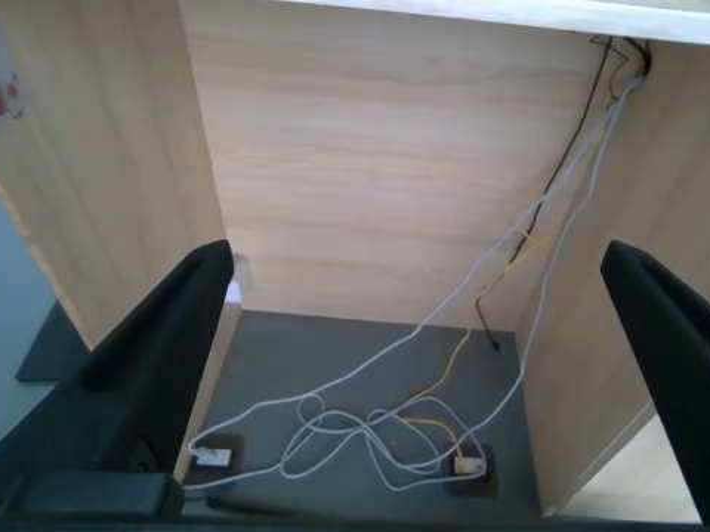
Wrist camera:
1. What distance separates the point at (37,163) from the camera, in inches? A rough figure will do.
21 in
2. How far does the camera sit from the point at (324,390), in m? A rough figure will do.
1.15 m
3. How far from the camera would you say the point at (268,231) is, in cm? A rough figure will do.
110 cm
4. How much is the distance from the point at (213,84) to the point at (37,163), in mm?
406 mm
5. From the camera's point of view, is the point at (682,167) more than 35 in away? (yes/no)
no
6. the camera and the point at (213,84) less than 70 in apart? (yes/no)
yes
